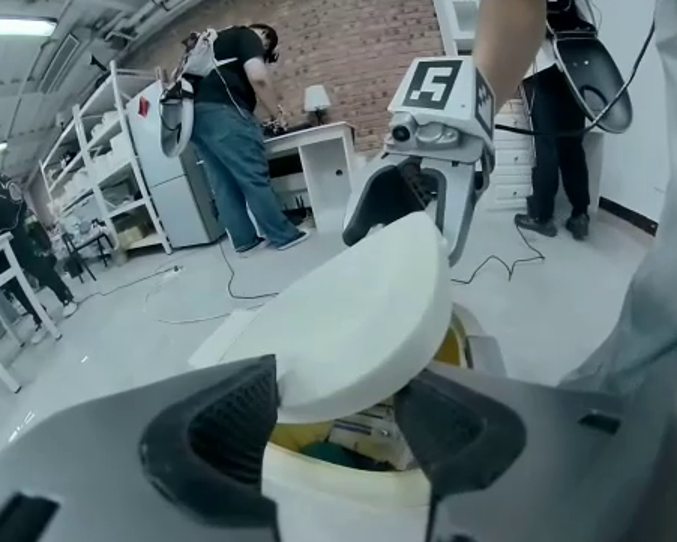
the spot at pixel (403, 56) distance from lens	1.36 metres
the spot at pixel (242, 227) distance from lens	1.50 metres
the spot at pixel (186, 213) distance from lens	1.78 metres
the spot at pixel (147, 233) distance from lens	2.19 metres
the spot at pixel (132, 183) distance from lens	2.15 metres
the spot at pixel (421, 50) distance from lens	1.30 metres
